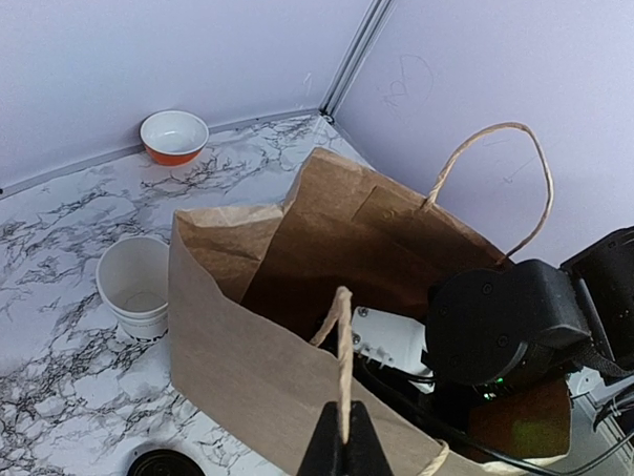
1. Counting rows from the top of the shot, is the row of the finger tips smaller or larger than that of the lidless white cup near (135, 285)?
The row number is larger for the finger tips.
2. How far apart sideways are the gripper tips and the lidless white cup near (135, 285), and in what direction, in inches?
For the lidless white cup near (135, 285): 9.3 in to the left.
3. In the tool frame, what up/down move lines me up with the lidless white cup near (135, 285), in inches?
For the arm to point straight at the lidless white cup near (135, 285), its up/down shift in the end effector's frame is 4.6 in down.
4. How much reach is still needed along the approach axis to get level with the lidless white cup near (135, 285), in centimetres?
23.5 cm or so.
